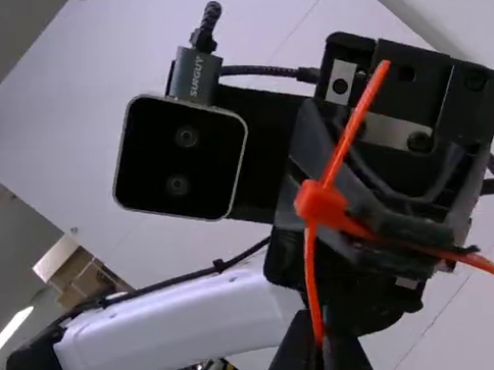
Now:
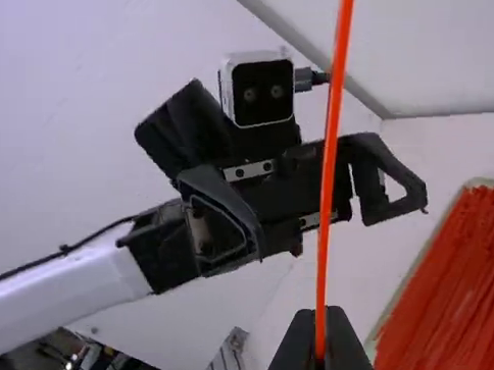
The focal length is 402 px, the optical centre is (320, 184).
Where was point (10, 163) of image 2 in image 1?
hidden
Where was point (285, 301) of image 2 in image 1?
[429, 359]
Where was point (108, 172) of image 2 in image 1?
hidden
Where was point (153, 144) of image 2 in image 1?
moved
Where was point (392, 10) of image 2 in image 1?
out of view
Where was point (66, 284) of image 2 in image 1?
[232, 301]
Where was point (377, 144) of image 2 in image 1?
moved
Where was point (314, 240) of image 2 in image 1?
[470, 292]
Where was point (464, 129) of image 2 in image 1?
out of view
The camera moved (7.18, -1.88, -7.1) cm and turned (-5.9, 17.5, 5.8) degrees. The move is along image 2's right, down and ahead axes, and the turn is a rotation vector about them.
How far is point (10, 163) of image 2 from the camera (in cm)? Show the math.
Same point in image 1: hidden, so can't triangulate
Depth by eye ≈ 75.0 cm
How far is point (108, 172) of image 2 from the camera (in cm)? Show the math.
Same point in image 1: hidden, so can't triangulate
Depth by eye ≈ 80.7 cm
